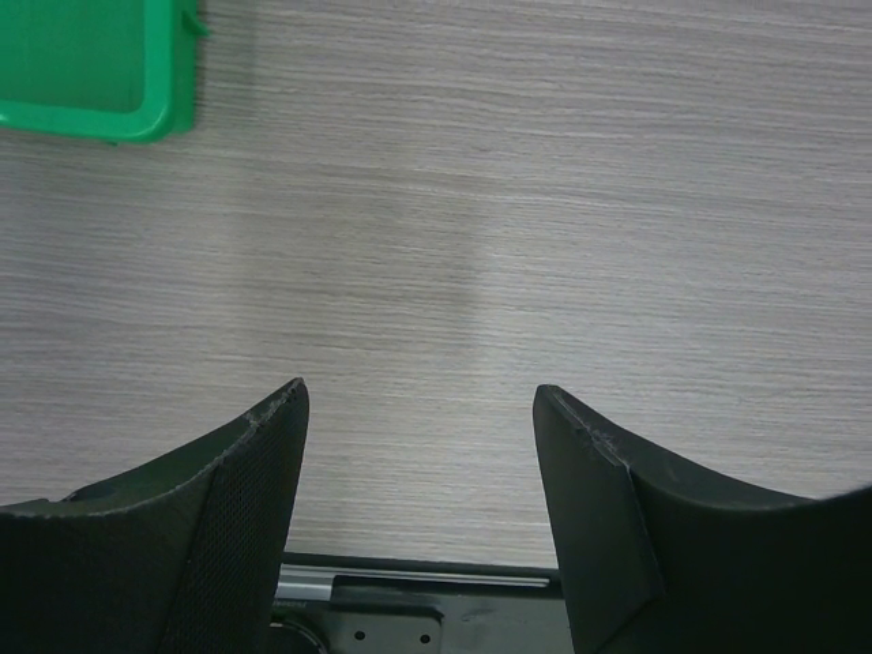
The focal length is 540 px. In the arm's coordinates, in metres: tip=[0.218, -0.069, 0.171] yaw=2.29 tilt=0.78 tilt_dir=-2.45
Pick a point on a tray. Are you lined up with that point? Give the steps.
Tray: at (82, 82)
Spot straight below the gripper: (417, 333)
Error right in the picture: about -0.178 m
Error up in the picture: about 0.135 m
Picture right, in the arm's axes = (cos(yaw), sin(yaw)) = (cos(2.29), sin(2.29)) = (-0.659, 0.752)
Picture up, in the arm's axes = (-sin(yaw), cos(yaw)) = (-0.752, -0.659)
Move = error right * picture right + error up * picture up = -0.178 * (-0.659, 0.752) + 0.135 * (-0.752, -0.659) = (0.016, -0.223) m
Target = tip + move = (0.218, -0.069) + (0.016, -0.223) = (0.234, -0.292) m
Distance to move = sqrt(0.016^2 + (-0.223)^2) = 0.224 m
Lined up (within 0.02 m)? 0.224 >= 0.02, so no
